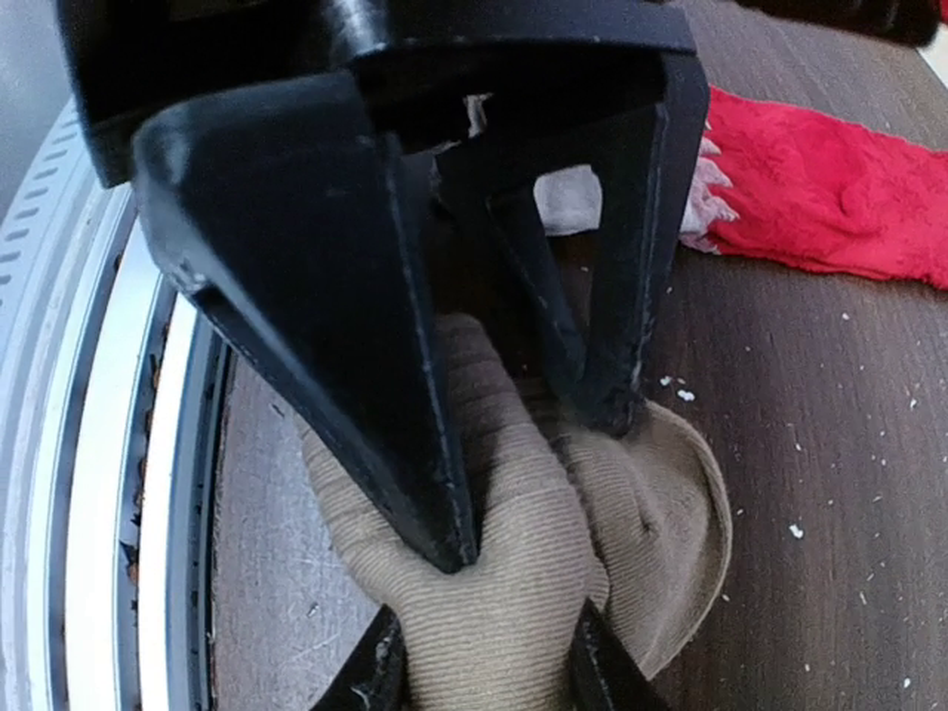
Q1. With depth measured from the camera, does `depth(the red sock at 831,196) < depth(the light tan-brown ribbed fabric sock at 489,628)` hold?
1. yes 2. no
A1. 2

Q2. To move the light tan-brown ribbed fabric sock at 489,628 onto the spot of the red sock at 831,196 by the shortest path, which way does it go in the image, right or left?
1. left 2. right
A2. 2

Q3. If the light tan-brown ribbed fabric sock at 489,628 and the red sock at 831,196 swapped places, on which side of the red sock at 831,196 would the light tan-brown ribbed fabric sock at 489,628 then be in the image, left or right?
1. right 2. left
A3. 1

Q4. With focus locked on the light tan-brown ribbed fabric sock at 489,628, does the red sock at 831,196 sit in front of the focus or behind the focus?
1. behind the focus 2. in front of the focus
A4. 1

